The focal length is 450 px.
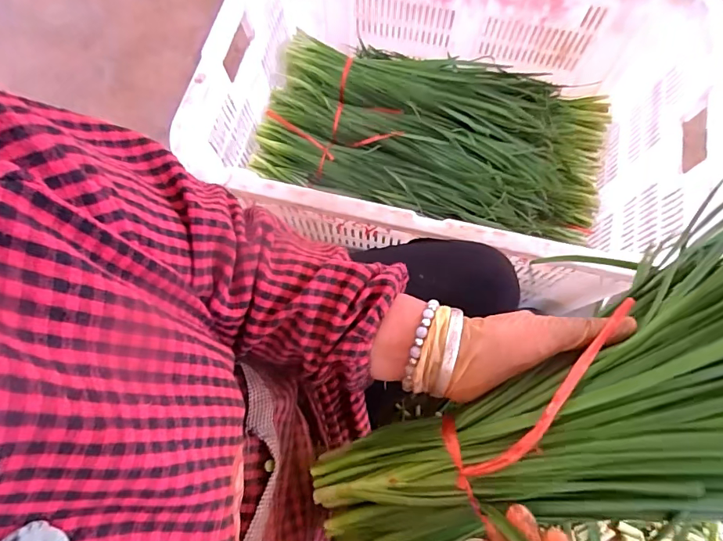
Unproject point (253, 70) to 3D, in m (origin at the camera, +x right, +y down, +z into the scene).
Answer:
(-0.171, -0.317, 0.717)

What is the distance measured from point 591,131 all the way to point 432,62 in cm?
32.7

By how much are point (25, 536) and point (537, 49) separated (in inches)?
35.31

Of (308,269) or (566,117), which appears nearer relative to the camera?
(308,269)

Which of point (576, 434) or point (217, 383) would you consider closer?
point (217, 383)

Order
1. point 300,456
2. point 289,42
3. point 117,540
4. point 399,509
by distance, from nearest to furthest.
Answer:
point 117,540, point 399,509, point 300,456, point 289,42

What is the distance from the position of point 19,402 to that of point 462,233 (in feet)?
1.45

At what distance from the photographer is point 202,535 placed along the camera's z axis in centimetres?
22.9

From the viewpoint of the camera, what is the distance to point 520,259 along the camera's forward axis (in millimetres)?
617

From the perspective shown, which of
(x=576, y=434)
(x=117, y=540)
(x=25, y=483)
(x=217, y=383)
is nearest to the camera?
(x=25, y=483)

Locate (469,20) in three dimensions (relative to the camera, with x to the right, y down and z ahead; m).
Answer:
(0.185, -0.428, 0.772)

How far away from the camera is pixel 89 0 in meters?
1.20

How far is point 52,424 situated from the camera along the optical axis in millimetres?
164

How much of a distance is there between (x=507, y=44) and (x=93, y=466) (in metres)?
0.85

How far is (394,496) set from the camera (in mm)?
313

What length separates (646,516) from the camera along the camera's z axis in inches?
10.92

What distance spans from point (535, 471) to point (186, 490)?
0.21 metres

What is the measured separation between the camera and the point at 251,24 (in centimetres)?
69.0

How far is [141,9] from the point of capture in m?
1.16

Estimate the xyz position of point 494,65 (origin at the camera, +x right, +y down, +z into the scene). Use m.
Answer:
(0.241, -0.373, 0.820)

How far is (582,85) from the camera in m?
0.80

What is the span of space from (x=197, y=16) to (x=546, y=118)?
0.93 meters

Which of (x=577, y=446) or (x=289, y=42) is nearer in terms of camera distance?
(x=577, y=446)
